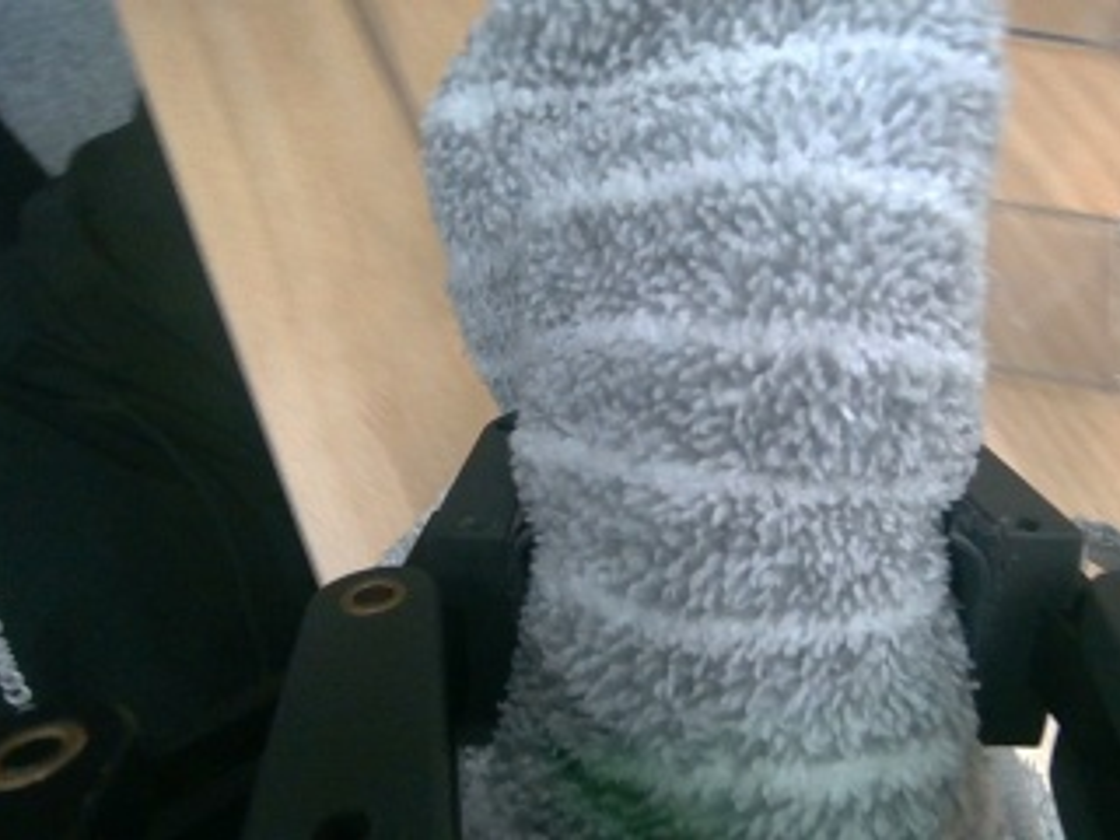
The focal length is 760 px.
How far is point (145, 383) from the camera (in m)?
0.275
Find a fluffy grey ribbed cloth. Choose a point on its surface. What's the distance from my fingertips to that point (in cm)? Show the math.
Where the fingertips would meet: at (710, 463), depth ≈ 11.2 cm
Fluffy grey ribbed cloth: at (708, 162), depth ≈ 6.9 cm
Forward = object depth - fingertip depth = 6.9 - 11.2 = -4.3 cm
Right of the fingertips ≈ -0.3 cm
Down from the fingertips ≈ -3.0 cm
Distance = sqrt(forward^2 + right^2 + down^2) = sqrt((-4.3)^2 + (-0.3)^2 + (-3.0)^2) = 5.3 cm
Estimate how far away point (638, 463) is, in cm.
7.1
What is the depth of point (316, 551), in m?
0.174
